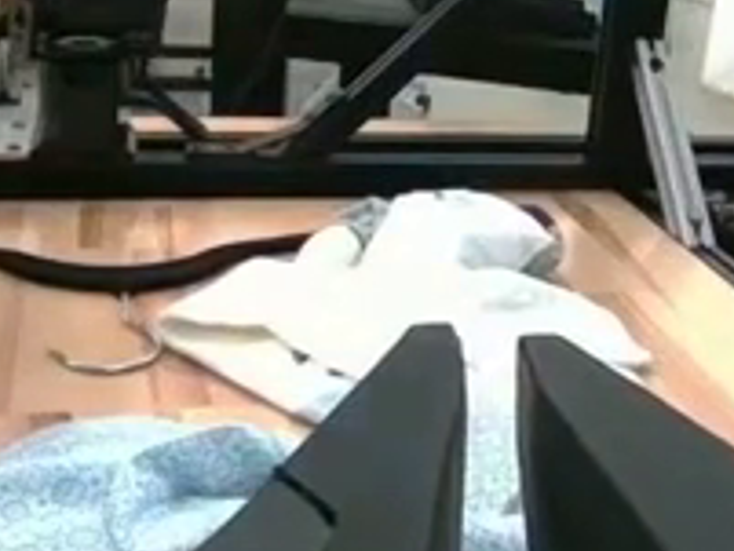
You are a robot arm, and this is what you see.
From the lens, the spot at (732, 202) is about 85 centimeters away.
Depth-wise, of the spot at (666, 224) and the spot at (107, 443), the nearer is the spot at (107, 443).
Depth comparison of the spot at (125, 198) and the spot at (337, 286): the farther is the spot at (125, 198).
The estimated depth of the spot at (670, 67) from the camera is 81 centimeters.
A straight line from the spot at (250, 341) to the spot at (666, 224) would be 32 centimeters long.
